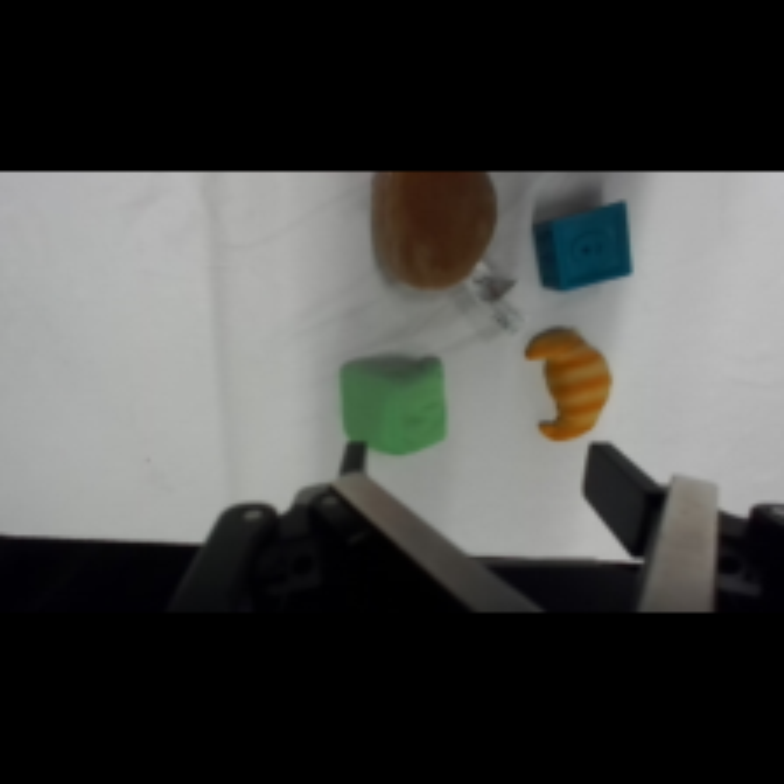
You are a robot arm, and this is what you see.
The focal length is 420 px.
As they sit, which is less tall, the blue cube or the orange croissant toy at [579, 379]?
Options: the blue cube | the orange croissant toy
the orange croissant toy
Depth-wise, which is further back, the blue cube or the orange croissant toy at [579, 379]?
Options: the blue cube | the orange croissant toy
the orange croissant toy
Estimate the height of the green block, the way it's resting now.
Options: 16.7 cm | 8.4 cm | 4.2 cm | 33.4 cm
4.2 cm
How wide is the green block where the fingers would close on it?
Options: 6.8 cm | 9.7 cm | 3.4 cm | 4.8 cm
9.7 cm
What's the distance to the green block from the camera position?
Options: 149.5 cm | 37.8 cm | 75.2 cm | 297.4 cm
37.8 cm
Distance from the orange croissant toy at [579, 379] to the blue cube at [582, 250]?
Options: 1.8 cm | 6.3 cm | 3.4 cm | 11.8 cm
11.8 cm
